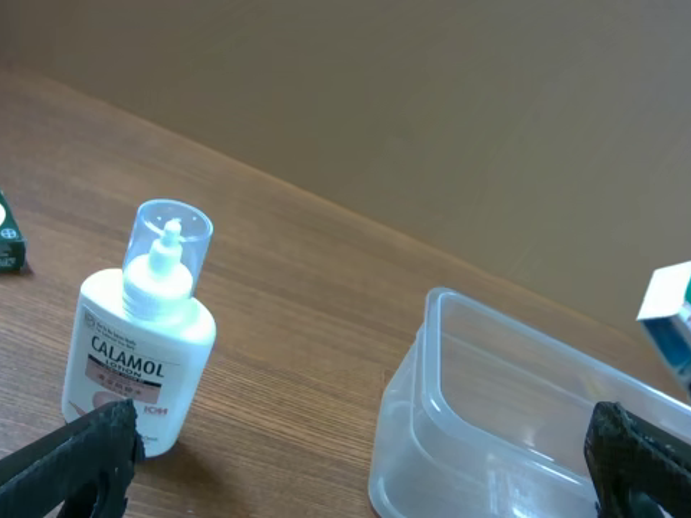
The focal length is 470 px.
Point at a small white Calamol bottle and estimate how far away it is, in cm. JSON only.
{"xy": [144, 328], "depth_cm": 19.3}
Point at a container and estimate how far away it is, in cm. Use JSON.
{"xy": [494, 393], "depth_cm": 36.5}
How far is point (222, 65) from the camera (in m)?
0.538
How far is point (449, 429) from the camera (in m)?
0.223
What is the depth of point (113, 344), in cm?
19.9
